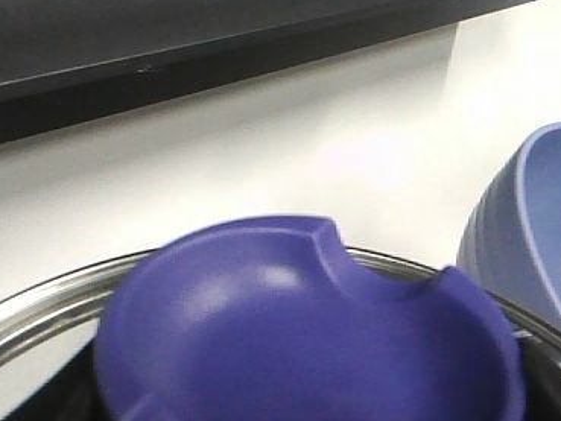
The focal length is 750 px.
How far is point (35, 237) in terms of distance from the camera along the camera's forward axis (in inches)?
13.71

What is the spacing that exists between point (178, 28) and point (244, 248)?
0.645 feet

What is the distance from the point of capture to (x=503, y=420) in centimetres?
9.9

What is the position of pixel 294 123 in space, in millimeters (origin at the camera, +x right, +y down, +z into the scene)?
(8, -52, 444)

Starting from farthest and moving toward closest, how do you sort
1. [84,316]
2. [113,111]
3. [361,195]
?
[361,195], [113,111], [84,316]

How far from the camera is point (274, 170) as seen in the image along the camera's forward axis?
17.41 inches

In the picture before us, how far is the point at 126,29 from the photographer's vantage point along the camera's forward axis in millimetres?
290

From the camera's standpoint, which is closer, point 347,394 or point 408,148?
point 347,394

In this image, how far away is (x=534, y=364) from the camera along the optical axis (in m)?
0.110

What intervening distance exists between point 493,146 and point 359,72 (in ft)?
0.598

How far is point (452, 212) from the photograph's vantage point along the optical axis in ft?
1.912

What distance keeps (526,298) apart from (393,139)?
30.0 centimetres

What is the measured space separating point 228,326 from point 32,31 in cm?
18.7

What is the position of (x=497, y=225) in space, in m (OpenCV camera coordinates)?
(0.073, 0.005, 0.249)

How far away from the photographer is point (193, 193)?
40.4 cm

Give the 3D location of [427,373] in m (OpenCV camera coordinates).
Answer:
(0.022, 0.024, 0.113)

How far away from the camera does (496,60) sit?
0.570m

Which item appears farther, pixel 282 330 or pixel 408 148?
pixel 408 148

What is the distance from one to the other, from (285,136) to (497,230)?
21.2cm

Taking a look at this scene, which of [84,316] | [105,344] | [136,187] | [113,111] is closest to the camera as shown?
[105,344]

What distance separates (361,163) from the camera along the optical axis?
0.494 m

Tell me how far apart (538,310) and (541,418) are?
0.375 ft

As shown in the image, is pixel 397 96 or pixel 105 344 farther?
pixel 397 96
